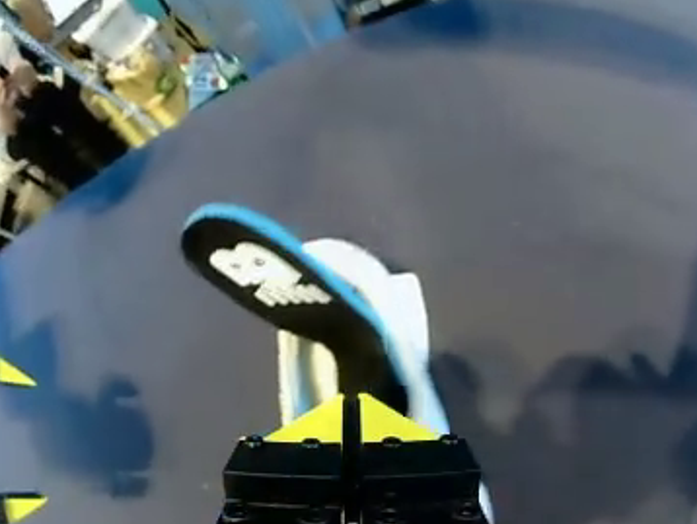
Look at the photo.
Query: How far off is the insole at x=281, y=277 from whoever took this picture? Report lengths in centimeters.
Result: 19.4 cm
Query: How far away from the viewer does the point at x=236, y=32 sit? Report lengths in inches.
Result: 26.7 in
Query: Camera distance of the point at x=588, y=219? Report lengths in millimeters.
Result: 290 mm
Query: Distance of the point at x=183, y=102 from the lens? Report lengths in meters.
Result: 1.590 m
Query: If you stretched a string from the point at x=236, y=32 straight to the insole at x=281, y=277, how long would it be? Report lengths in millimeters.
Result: 683 mm
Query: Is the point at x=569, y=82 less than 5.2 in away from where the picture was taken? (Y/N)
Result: N
